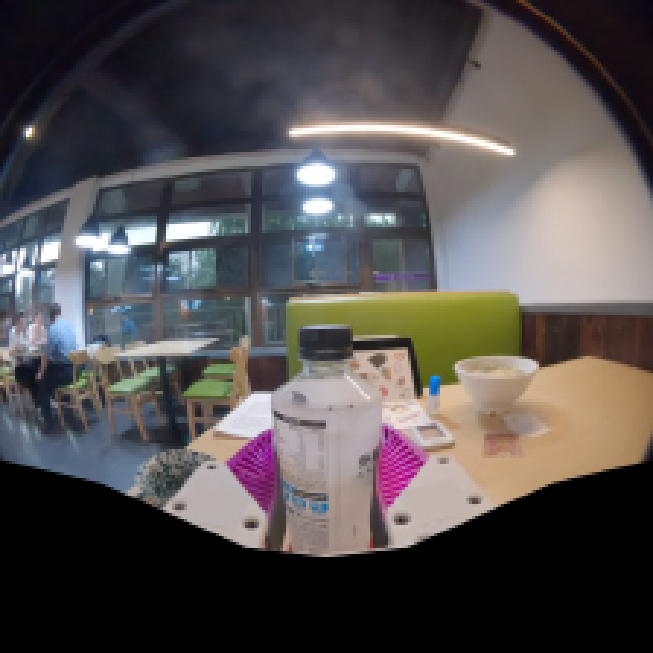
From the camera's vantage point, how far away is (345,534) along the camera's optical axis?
107mm

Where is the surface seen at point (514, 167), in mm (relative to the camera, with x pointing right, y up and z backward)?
(1244, 1050, -1064)

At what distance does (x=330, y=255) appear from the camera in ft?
9.494

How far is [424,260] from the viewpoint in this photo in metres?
2.858

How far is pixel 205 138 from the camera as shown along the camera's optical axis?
2120 mm

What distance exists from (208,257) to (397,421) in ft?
9.789

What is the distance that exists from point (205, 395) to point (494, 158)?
274.6 cm

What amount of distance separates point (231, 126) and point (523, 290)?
319.9cm

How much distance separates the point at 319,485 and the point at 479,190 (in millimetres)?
2276

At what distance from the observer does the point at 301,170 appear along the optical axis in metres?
1.755

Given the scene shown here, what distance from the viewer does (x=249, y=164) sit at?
8.409ft

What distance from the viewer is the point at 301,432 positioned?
0.102 meters

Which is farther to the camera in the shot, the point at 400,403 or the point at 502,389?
the point at 400,403

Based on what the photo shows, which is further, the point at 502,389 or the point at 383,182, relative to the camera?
the point at 383,182

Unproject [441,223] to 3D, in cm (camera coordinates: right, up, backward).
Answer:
(124.7, 112.1, -244.1)

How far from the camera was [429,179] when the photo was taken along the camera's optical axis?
2.496 m

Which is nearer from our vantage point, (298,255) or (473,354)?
(473,354)

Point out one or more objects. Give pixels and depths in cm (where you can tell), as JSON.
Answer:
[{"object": "pale bowl", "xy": [497, 380], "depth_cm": 37.7}, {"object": "green bench seat", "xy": [409, 322], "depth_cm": 122.1}, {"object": "clear plastic water bottle", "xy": [327, 438]}]
